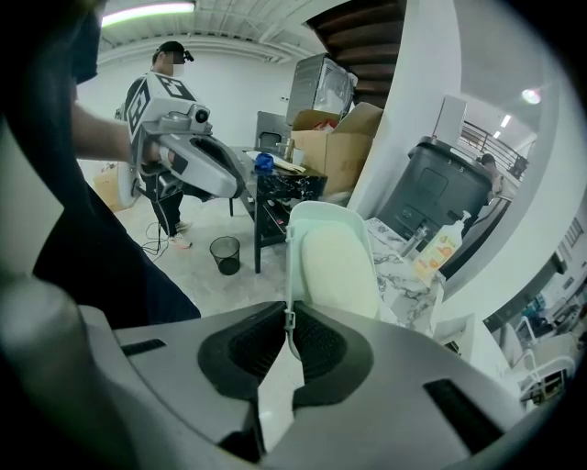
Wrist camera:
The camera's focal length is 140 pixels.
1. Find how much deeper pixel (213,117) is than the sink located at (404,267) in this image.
approx. 149.3 cm
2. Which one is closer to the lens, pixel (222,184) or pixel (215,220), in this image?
pixel (222,184)
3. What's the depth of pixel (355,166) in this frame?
approx. 100.4 cm
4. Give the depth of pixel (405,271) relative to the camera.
approx. 49.3 cm
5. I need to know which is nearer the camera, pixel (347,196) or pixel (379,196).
pixel (379,196)
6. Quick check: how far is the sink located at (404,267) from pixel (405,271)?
approx. 1.8 cm
